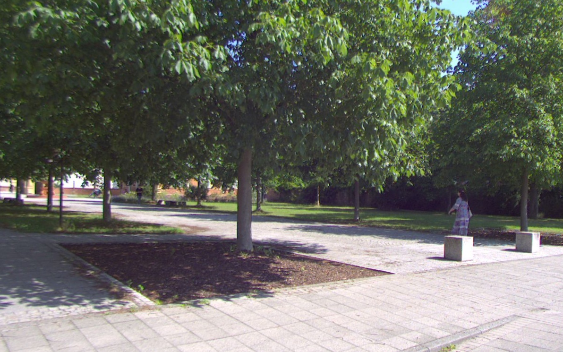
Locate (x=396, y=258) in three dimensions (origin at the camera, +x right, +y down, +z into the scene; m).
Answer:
(2.38, 1.63, 9.45)

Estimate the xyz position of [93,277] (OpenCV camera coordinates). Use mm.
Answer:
(-2664, 1401, 6832)

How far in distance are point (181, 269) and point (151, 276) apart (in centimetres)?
58

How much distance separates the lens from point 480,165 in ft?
50.7

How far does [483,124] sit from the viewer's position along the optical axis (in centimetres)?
1365

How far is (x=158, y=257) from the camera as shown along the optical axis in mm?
8209

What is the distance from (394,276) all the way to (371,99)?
303 cm

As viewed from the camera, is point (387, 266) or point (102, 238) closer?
point (387, 266)

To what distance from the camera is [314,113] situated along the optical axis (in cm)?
649

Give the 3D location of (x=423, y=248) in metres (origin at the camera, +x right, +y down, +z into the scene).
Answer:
(3.49, 1.72, 11.18)

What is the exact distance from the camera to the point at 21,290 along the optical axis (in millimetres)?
5811

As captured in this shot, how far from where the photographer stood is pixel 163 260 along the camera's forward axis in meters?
8.06

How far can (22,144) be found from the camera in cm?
1253

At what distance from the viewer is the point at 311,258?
356 inches

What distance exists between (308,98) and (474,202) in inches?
1252

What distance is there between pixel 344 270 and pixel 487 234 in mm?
10252

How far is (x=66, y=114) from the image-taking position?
9.00 m

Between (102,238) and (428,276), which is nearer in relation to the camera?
(428,276)

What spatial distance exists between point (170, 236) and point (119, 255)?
345cm

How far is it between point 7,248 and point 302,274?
5.17 metres

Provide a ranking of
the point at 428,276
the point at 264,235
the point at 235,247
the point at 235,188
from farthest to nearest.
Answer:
1. the point at 235,188
2. the point at 264,235
3. the point at 235,247
4. the point at 428,276

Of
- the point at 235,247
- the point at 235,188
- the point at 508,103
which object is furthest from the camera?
the point at 235,188

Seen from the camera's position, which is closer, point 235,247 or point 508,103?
point 235,247
